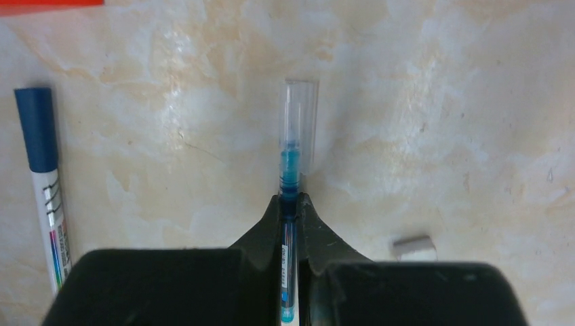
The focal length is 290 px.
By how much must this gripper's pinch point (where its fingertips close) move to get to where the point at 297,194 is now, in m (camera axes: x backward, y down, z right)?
(0.006, -0.004, 0.002)

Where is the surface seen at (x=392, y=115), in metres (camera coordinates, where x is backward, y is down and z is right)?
(-0.132, -0.021, 0.046)

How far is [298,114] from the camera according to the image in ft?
0.440

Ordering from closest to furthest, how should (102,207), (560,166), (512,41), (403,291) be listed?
(403,291) < (512,41) < (560,166) < (102,207)

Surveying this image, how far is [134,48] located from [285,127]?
0.074m

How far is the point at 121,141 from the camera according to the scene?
143 millimetres

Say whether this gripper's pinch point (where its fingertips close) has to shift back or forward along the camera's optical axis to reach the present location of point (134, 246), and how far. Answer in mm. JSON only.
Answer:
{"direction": "forward", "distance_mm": 20}

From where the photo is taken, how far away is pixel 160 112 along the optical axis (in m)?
0.137

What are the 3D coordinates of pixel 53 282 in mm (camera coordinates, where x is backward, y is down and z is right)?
(-170, 70, -140)

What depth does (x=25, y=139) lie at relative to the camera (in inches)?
5.36

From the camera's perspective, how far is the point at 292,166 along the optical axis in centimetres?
13.9

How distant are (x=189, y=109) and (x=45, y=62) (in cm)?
6.7

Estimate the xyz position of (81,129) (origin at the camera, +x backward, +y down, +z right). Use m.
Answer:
(-0.142, -0.016, -0.103)

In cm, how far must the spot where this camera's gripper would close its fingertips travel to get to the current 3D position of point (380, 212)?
4.6

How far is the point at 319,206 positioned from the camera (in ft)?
0.501

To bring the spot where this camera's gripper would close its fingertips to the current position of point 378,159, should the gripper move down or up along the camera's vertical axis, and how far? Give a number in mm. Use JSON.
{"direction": "up", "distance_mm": 21}

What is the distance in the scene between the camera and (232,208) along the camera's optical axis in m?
0.156

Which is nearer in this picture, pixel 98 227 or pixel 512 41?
pixel 512 41

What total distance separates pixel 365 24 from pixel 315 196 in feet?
0.269

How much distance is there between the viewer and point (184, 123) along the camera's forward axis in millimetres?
138

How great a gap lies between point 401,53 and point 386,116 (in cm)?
2.7

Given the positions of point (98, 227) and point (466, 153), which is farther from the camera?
point (98, 227)

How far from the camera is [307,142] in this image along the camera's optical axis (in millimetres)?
139

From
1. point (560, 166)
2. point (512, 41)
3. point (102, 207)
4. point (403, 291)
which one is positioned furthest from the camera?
point (102, 207)

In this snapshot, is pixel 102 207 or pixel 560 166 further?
pixel 102 207

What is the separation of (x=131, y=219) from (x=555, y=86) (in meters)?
0.215
